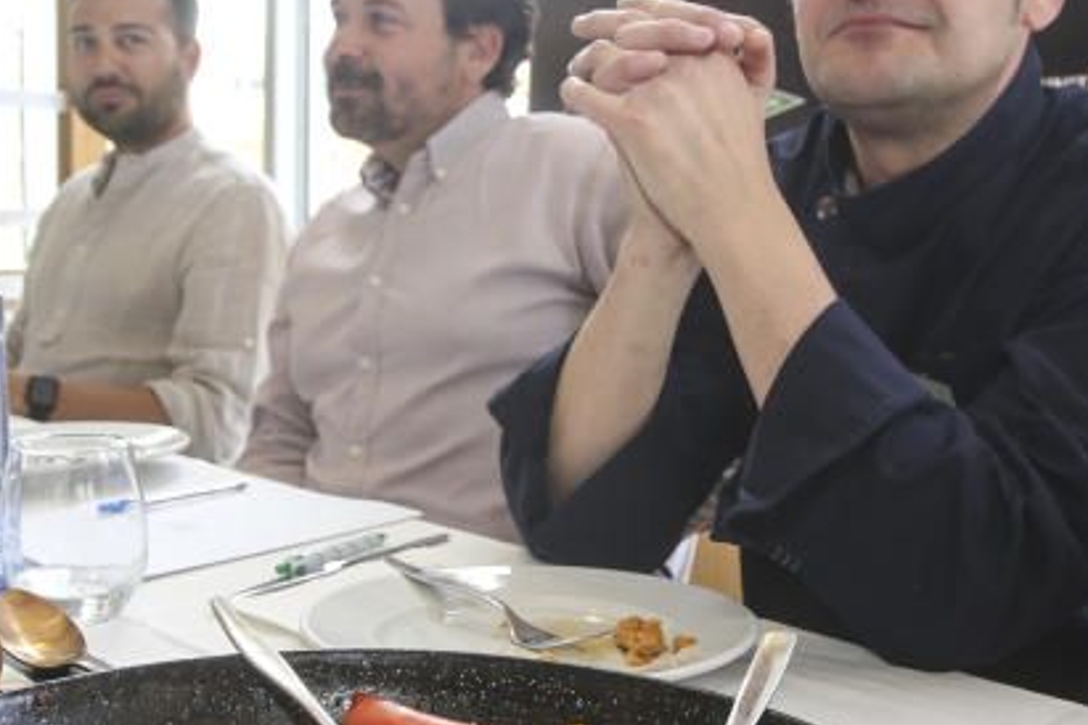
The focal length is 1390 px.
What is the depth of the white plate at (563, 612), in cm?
111.0
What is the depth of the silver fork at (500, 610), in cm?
106.2
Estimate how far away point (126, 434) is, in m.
1.908
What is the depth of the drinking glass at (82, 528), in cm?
119.9
